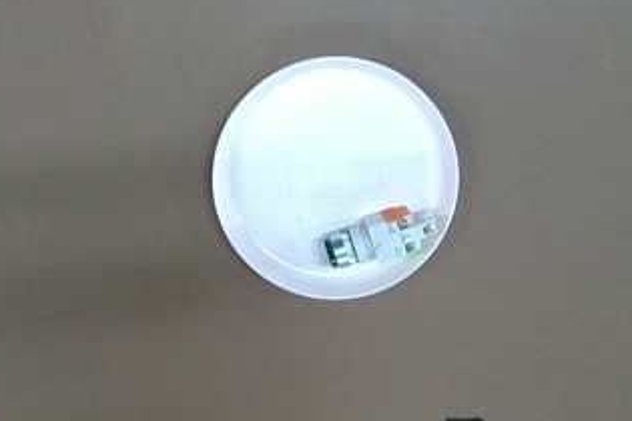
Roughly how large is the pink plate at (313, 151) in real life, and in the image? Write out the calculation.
Physical span ~ 18.6 cm
Opposite edges: (211, 178), (458, 178)
Span in pixels = 458 - 211 = 247 px
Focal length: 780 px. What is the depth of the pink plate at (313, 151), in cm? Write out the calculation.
Distance = focal length * physical span / span in pixels = 780 * 18.6 / 247 = 58.7 cm
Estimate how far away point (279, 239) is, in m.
0.605
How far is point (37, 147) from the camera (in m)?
0.601
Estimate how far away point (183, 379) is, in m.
0.622
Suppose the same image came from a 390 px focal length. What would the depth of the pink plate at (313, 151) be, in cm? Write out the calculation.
Distance = focal length * physical span / span in pixels = 390 * 18.6 / 247 = 29.4 cm
